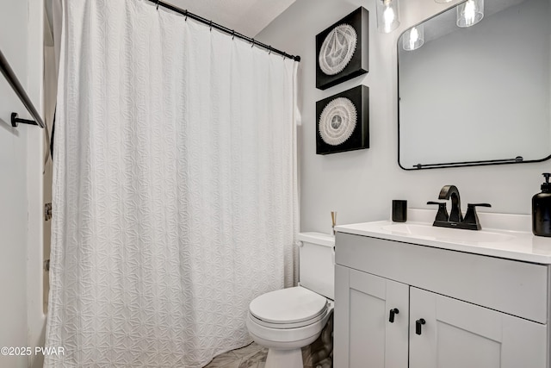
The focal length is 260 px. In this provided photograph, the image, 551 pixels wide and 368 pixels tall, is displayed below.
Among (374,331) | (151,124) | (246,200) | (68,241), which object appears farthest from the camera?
(246,200)

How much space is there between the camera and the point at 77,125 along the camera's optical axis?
50.9 inches

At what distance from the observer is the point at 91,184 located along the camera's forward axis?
128 centimetres

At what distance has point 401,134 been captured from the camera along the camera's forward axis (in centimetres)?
147

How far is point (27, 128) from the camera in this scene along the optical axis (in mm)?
1129

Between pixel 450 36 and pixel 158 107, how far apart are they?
61.4 inches

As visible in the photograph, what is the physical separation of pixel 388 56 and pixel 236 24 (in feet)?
5.19

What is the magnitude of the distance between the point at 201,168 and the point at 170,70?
1.95 feet

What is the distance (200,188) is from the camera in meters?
1.62

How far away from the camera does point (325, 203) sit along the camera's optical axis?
6.37 ft

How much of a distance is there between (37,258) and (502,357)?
1.77 m

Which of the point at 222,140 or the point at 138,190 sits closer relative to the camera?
the point at 138,190

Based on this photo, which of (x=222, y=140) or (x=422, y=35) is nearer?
(x=422, y=35)

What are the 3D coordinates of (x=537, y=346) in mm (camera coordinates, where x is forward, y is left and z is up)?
(676, -670, -416)

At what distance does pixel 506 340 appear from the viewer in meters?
0.72

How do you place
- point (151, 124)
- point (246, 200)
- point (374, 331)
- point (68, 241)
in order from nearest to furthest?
1. point (374, 331)
2. point (68, 241)
3. point (151, 124)
4. point (246, 200)

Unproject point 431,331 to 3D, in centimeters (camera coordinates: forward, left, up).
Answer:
(87, -52, -49)

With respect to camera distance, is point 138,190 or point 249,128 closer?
point 138,190

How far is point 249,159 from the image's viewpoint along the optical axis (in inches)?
72.4

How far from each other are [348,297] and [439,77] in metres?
1.17

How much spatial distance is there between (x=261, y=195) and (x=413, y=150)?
3.29 ft

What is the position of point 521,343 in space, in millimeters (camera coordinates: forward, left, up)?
(700, -650, -421)

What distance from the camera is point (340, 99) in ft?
5.80
